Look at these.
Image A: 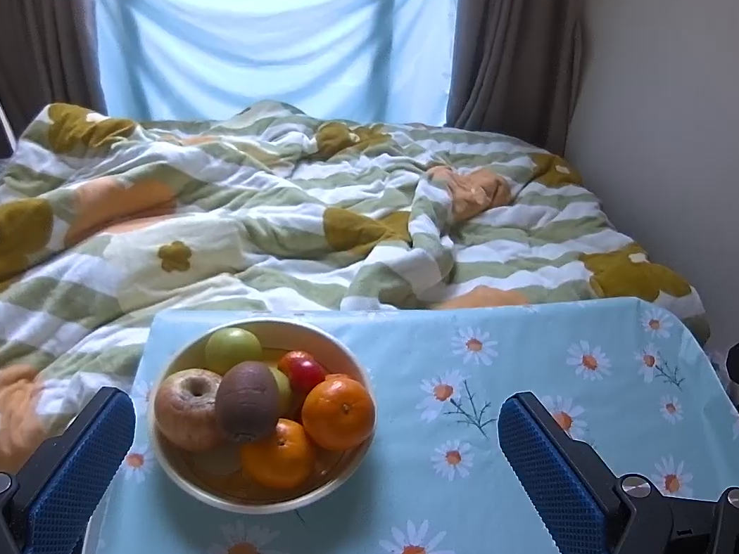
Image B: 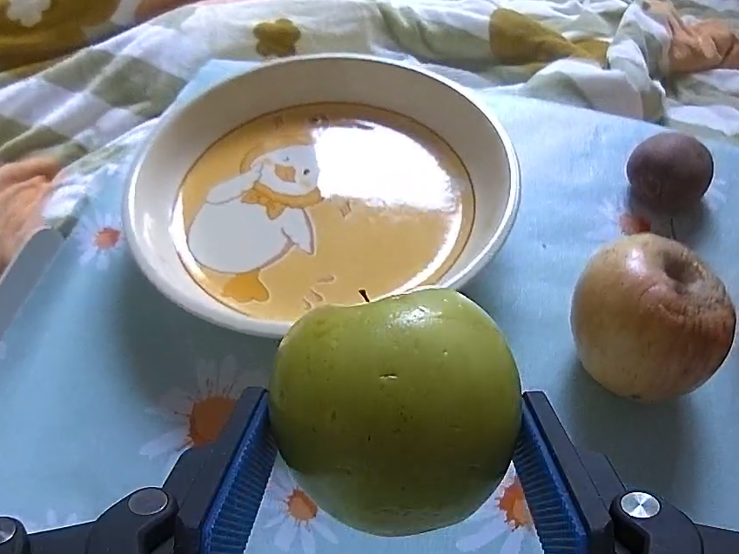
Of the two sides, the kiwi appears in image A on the left.
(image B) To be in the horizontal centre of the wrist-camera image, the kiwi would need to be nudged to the left.
